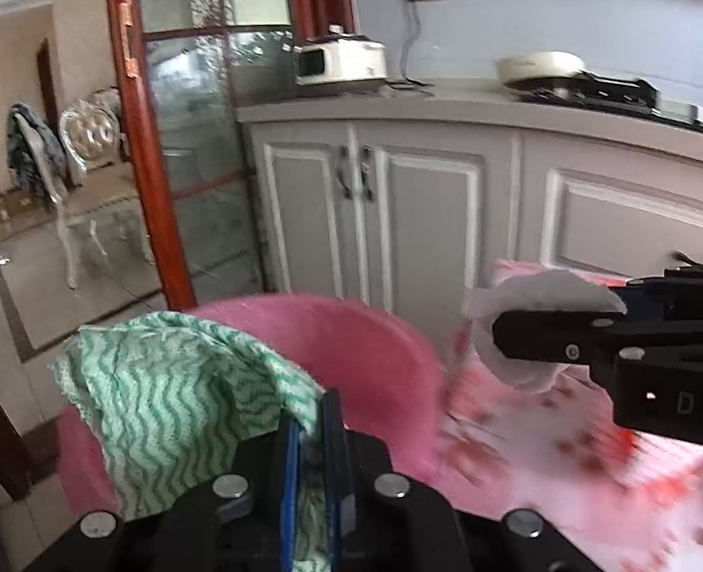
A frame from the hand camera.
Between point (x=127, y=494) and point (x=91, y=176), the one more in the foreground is point (x=127, y=494).
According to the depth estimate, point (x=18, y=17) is 9.9 feet from the camera.
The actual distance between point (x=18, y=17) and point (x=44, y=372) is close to 15.0 feet.
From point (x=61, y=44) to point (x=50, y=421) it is 14.0 feet.
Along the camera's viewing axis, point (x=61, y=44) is 10.7 feet out.
